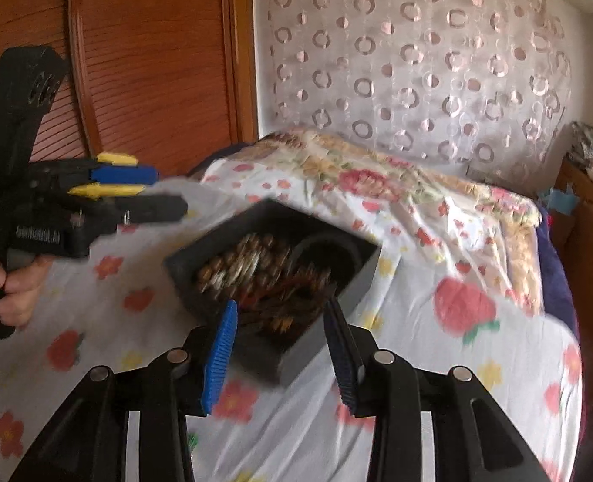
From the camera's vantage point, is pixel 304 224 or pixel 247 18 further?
pixel 247 18

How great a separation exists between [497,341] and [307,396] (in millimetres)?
190

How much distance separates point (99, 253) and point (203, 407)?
1.059 feet

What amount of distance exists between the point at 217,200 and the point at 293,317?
0.778 feet

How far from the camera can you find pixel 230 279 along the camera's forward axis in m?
0.232

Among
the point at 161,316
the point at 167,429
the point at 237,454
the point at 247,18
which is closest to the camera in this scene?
the point at 167,429

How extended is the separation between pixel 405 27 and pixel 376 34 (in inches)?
8.50

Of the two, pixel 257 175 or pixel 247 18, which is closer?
pixel 257 175

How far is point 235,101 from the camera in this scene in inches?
45.67

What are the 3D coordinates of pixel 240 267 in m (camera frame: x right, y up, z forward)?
(-0.051, -0.024, 0.239)

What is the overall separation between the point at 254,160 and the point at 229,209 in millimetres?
757

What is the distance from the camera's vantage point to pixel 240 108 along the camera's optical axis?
120.1cm

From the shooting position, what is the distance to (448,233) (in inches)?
29.55

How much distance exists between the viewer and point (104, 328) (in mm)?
200

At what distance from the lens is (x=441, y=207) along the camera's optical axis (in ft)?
2.697

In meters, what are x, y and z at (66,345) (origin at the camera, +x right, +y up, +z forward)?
(-0.224, -0.105, 0.175)

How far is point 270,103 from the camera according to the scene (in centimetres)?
207.9

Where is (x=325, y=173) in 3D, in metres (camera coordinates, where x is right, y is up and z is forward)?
(0.118, 0.264, 1.035)

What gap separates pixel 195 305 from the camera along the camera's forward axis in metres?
0.190

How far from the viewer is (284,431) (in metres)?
0.149

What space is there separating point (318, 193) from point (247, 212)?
2.279 ft

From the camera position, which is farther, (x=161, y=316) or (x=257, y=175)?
(x=257, y=175)

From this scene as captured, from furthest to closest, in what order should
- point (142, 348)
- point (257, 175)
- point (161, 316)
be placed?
1. point (257, 175)
2. point (161, 316)
3. point (142, 348)
